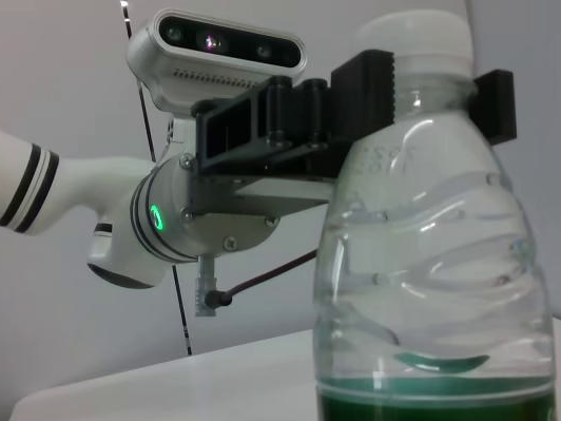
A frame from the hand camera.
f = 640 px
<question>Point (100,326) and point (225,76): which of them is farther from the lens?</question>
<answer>That's point (100,326).</answer>
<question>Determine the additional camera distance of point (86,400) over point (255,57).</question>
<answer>Approximately 381 mm.</answer>
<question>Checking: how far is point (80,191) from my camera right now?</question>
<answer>The depth is 368 mm.</answer>
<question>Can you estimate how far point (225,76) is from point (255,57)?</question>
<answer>It's about 17 mm.</answer>
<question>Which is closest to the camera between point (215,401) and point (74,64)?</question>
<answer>The closer one is point (215,401).</answer>
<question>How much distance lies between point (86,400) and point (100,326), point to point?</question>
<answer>roughly 104 mm</answer>
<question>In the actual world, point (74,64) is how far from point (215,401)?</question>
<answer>Somewhere around 398 mm.</answer>
